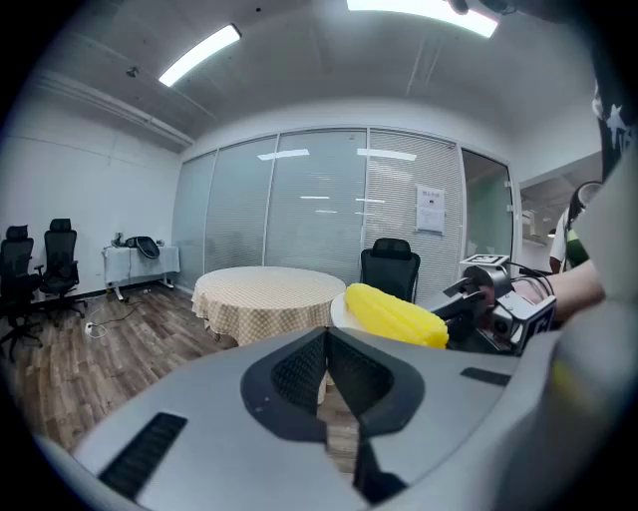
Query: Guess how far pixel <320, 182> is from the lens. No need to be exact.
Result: Around 1.6m
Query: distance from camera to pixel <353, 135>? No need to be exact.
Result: Around 1.4m
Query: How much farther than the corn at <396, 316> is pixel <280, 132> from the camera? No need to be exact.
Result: Around 1.5m
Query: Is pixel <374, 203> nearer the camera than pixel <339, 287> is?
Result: No
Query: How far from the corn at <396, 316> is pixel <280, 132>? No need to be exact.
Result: Around 2.3m
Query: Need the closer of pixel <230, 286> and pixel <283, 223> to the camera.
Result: Pixel <230, 286>
